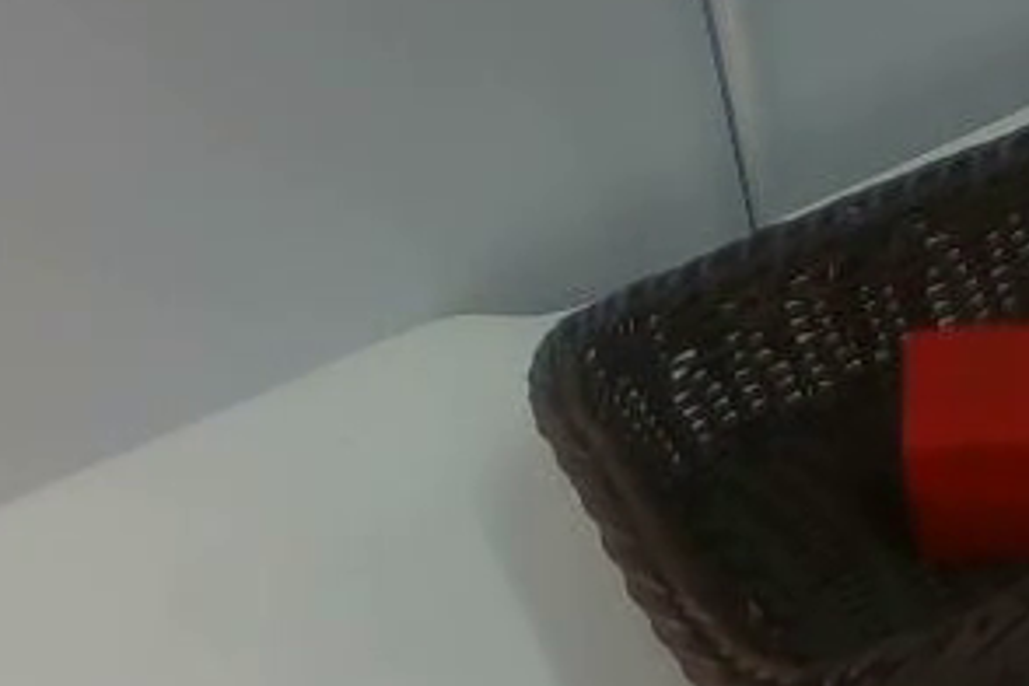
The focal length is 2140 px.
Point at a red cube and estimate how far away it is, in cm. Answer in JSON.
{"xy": [999, 442], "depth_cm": 59.7}
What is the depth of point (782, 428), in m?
0.691
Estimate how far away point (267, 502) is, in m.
0.736
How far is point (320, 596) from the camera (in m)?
0.698
